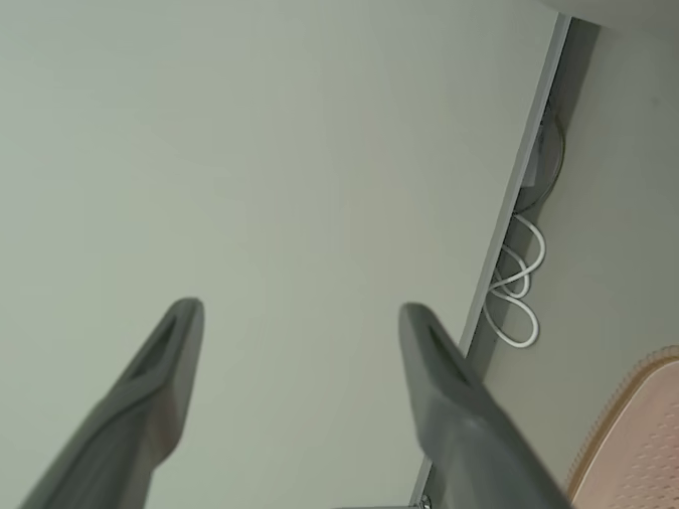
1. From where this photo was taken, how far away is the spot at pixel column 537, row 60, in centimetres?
68.0
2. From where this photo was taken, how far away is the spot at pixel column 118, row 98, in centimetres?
58.5
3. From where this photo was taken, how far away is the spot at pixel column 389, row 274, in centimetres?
75.0
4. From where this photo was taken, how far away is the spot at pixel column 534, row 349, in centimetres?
76.9
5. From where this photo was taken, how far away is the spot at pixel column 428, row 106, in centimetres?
67.0
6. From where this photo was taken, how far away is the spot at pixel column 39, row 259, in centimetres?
63.1
